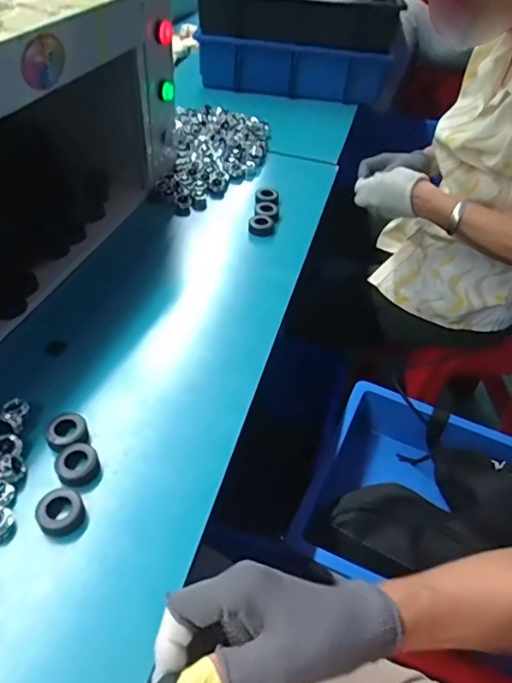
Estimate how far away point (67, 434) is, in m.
0.483
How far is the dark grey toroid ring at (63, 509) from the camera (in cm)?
43.6
